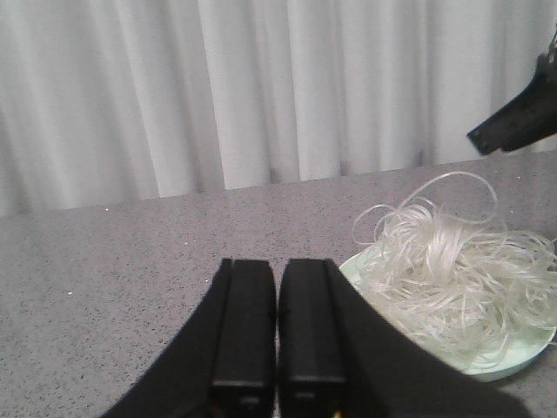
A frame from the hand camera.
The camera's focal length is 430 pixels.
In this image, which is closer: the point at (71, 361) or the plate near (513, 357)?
the plate near (513, 357)
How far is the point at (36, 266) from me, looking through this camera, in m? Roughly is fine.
~0.56 metres
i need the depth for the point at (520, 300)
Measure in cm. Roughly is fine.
~32 centimetres
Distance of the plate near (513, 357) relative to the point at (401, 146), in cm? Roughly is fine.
~46 centimetres
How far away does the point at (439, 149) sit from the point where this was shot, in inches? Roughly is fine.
~29 inches
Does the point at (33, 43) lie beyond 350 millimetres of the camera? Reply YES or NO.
YES
